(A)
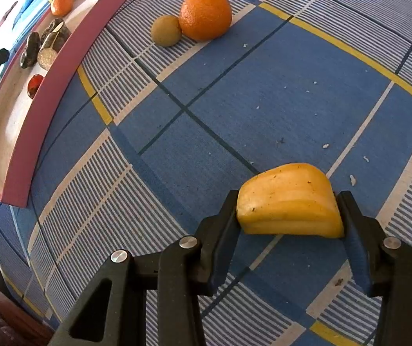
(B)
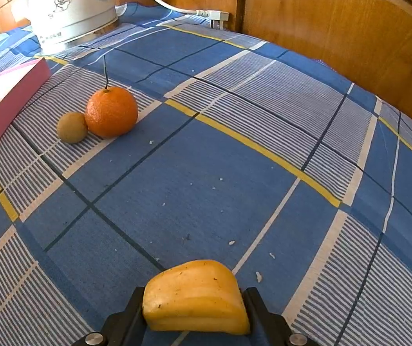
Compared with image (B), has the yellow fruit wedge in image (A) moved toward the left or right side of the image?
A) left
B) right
B
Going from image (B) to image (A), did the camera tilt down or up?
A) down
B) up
A
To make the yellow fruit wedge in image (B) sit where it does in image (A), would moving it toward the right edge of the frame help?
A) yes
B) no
A
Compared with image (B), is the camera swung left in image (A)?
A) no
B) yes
B
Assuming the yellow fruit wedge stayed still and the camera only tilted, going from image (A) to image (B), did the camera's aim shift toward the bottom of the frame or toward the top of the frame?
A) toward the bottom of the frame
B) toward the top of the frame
B
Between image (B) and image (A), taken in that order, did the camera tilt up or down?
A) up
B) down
B
